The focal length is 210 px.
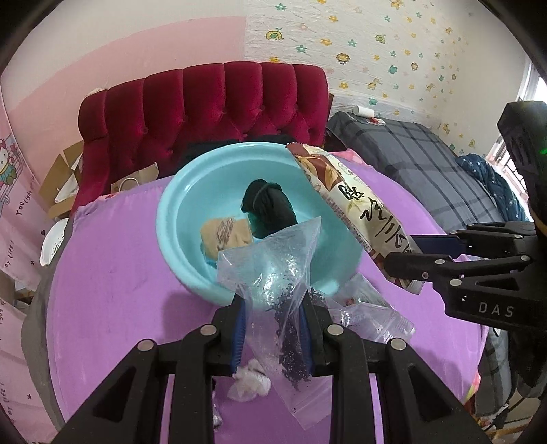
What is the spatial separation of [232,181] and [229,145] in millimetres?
61

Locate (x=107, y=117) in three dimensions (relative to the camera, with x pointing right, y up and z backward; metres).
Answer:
(-0.706, 0.517, -0.597)

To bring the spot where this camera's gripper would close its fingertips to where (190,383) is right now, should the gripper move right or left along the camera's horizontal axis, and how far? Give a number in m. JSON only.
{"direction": "left", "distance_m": 0.024}

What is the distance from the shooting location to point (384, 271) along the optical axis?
141mm

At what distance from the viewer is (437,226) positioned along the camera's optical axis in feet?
1.248

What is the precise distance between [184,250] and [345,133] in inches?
46.09

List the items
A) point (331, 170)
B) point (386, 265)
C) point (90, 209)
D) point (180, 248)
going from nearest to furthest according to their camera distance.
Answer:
point (386, 265), point (331, 170), point (180, 248), point (90, 209)

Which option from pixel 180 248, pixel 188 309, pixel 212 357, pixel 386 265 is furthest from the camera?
pixel 188 309

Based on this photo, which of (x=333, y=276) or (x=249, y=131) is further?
(x=249, y=131)

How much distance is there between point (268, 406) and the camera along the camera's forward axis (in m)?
0.199

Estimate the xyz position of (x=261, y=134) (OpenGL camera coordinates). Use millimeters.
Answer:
(-36, 487, -925)

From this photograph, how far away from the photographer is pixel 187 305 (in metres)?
0.262

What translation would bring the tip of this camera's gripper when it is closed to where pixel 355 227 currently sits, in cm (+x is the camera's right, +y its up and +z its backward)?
(6.4, 4.1, -1.6)

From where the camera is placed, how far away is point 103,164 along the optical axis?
666mm

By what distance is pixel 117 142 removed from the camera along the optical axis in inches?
26.88

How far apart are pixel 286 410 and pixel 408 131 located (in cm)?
172.1

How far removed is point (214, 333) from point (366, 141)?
46.38 inches

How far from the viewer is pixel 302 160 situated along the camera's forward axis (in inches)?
6.40

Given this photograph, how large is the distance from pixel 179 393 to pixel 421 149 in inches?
63.83

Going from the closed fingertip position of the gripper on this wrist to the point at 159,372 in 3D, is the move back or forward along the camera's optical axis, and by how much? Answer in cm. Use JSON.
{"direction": "back", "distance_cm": 7.2}

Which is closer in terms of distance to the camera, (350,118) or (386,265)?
(386,265)

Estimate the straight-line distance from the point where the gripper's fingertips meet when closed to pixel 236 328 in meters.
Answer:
0.050

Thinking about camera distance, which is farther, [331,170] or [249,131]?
[249,131]

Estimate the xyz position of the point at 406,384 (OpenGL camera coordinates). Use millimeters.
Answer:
(44, -47, -43)

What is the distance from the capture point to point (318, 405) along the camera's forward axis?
0.112 m

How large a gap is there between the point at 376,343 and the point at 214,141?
97.2 cm

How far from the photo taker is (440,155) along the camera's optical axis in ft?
3.638
